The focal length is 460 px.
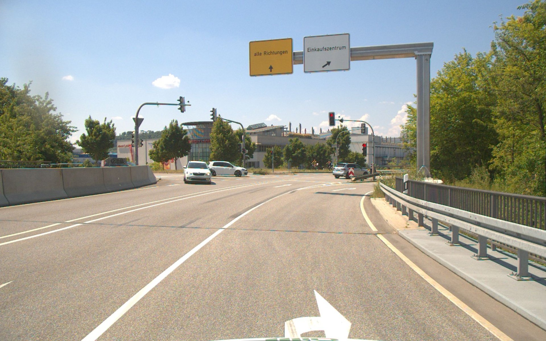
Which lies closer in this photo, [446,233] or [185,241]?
[185,241]

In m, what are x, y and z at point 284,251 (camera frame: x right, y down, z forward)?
(0.12, 1.48, 8.46)

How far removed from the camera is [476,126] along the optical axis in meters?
26.0

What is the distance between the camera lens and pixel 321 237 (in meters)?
10.2

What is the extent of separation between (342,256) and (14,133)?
71.0ft

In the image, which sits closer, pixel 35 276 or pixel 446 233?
pixel 35 276

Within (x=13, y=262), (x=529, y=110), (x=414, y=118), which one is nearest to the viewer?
(x=13, y=262)

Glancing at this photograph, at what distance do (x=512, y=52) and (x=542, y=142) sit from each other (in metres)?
4.00

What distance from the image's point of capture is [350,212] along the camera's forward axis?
15752mm

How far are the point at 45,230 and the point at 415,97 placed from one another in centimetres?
2184

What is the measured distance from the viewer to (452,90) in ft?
84.1

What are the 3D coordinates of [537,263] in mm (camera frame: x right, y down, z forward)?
(3894, 1370, 6880)

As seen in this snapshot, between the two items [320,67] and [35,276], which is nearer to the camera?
[35,276]

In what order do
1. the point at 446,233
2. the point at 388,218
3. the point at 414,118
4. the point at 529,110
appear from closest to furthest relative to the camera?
1. the point at 446,233
2. the point at 388,218
3. the point at 529,110
4. the point at 414,118

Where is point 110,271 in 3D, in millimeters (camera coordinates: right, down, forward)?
(-2384, 1418, 6566)

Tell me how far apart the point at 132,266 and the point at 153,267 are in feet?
1.08

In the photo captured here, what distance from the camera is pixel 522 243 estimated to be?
5.97 meters

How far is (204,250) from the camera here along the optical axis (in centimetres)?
830

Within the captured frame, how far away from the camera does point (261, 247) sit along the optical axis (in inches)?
347

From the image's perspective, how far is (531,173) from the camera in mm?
16787

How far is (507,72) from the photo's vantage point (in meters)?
18.2

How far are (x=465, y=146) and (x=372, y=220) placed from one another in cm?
1577

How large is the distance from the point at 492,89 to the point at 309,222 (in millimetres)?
13144
